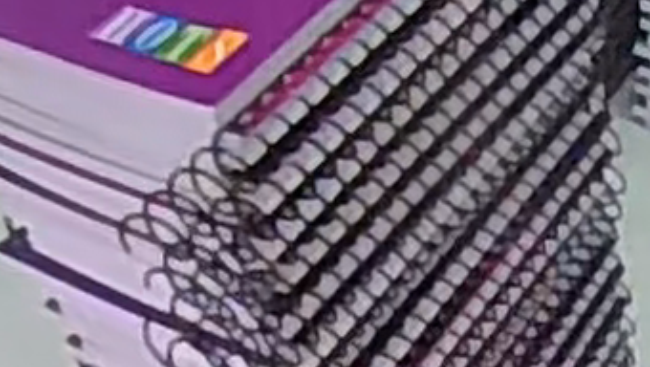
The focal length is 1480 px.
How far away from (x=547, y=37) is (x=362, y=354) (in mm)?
88

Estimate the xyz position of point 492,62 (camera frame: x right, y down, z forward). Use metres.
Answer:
(0.038, -0.027, 0.334)

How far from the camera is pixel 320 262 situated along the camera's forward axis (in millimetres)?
302

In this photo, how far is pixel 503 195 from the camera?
36.5 cm

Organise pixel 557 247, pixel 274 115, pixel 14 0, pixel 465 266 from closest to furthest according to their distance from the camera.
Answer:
pixel 274 115, pixel 14 0, pixel 465 266, pixel 557 247

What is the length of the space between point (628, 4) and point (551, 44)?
0.278 meters

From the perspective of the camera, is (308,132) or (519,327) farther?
(519,327)

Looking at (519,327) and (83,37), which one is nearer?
(83,37)

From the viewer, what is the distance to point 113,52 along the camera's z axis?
287 millimetres

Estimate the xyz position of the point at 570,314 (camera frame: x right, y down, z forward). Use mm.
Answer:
(68, 37, 411)

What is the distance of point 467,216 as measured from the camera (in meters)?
0.348

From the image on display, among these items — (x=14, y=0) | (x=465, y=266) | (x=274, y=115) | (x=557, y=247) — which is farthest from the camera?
(x=557, y=247)

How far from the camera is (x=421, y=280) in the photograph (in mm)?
339

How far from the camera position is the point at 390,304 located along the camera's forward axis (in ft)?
1.084

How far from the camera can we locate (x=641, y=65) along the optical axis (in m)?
0.631

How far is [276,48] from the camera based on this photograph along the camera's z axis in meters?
0.284

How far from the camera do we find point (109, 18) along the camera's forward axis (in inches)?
11.63

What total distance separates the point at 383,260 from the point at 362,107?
0.043 meters

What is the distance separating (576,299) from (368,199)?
123 millimetres

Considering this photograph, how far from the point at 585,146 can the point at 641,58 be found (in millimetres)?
251

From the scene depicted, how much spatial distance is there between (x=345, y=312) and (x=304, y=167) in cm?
4.5

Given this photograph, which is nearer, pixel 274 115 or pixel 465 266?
pixel 274 115

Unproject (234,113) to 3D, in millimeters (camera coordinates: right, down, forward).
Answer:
(-16, -13, 274)
